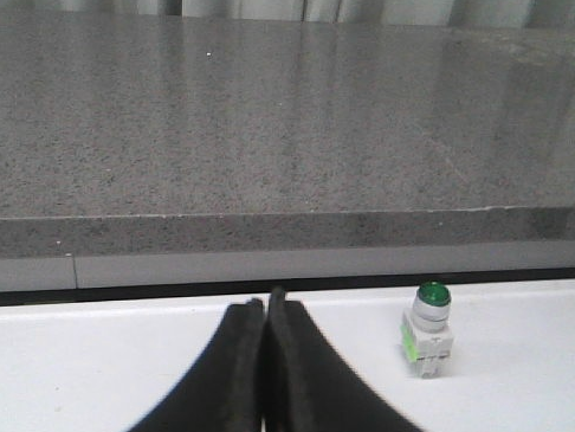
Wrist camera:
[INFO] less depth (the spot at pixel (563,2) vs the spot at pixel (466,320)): The spot at pixel (466,320)
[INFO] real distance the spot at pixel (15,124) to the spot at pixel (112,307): 0.22m
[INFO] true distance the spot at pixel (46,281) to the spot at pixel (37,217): 0.07m
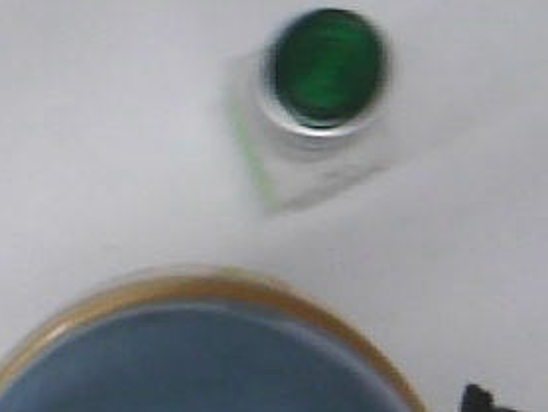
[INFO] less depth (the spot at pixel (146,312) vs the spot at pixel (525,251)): The spot at pixel (146,312)
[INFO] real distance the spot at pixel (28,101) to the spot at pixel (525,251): 0.14m
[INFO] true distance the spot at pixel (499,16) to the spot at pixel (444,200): 0.05m
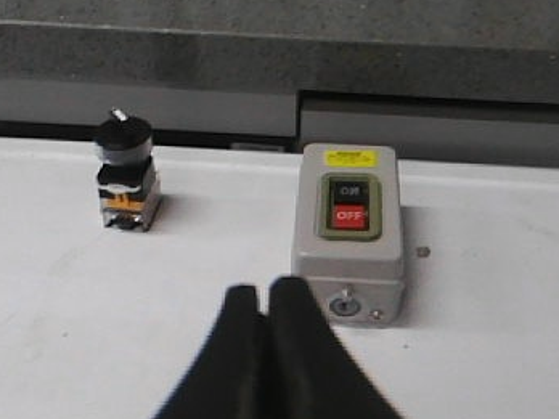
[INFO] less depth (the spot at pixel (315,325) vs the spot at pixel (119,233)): The spot at pixel (315,325)
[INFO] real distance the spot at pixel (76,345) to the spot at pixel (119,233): 0.08m
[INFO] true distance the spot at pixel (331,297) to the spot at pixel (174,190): 0.15m
